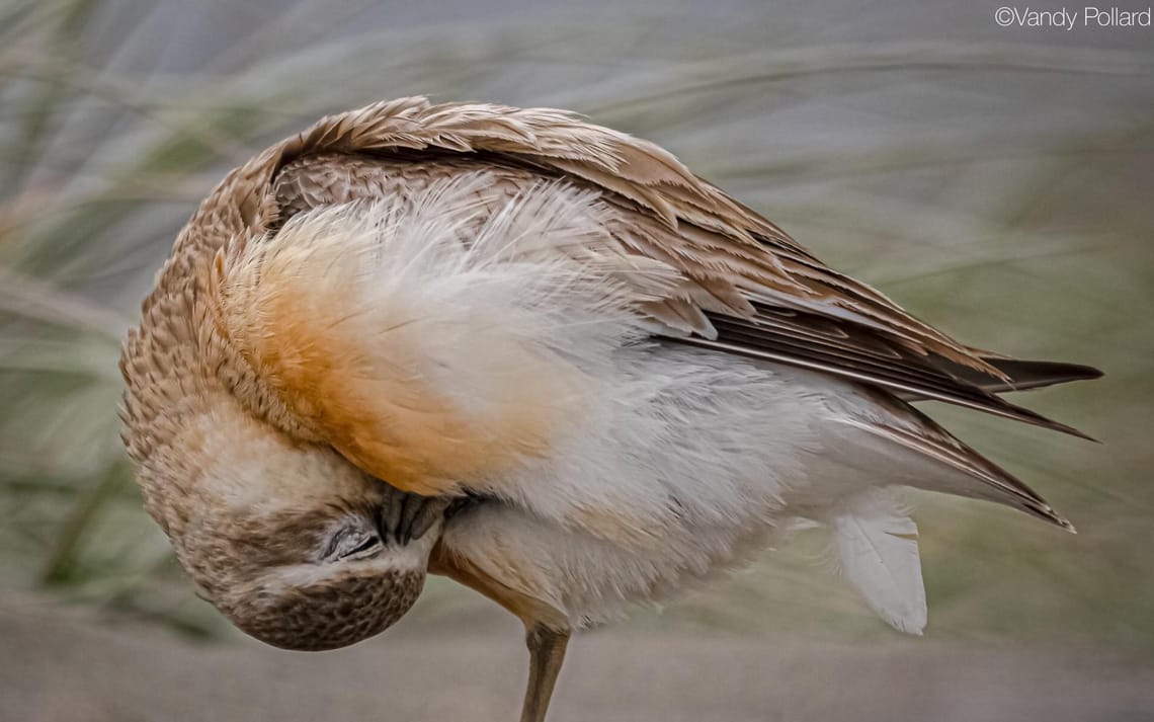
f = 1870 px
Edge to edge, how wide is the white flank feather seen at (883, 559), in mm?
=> 15 mm.
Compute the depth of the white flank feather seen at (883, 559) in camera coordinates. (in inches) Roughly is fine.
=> 14 in.
